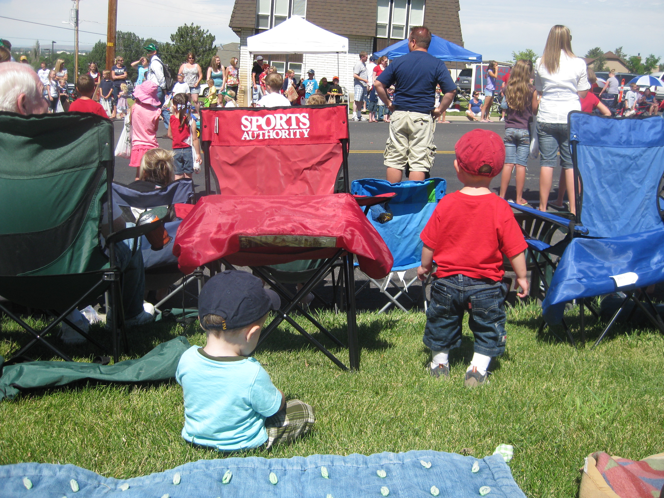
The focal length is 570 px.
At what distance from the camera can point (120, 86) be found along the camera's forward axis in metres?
19.0

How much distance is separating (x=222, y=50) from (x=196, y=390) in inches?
2489

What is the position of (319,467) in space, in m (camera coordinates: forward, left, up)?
(2.27, 0.05, -0.87)

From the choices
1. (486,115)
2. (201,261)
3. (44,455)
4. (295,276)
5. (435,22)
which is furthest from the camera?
(435,22)

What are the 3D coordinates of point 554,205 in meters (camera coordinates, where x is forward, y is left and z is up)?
(7.96, -3.11, 0.60)

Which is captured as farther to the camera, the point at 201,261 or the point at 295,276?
the point at 295,276

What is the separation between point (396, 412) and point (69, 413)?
156 centimetres

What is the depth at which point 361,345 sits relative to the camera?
12.0 ft

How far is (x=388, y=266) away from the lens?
3018 mm

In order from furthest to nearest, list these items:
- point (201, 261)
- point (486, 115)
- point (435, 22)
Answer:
point (435, 22) → point (486, 115) → point (201, 261)

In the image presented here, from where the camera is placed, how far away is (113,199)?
3.98m

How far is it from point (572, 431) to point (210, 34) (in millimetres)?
56993

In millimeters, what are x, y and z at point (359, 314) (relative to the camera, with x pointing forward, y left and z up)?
(4266, -203, -487)

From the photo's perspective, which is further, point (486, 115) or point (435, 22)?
point (435, 22)

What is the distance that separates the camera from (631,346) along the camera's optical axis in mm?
3678

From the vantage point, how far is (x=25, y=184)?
10.5ft

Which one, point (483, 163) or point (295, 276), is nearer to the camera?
point (483, 163)

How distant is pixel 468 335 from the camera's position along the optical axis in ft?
12.7

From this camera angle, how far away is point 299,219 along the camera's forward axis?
2980 millimetres

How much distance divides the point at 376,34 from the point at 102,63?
187ft

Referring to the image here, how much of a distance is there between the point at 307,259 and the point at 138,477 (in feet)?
5.71

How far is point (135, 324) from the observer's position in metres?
3.84

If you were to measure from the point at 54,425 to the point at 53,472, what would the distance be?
0.47 metres
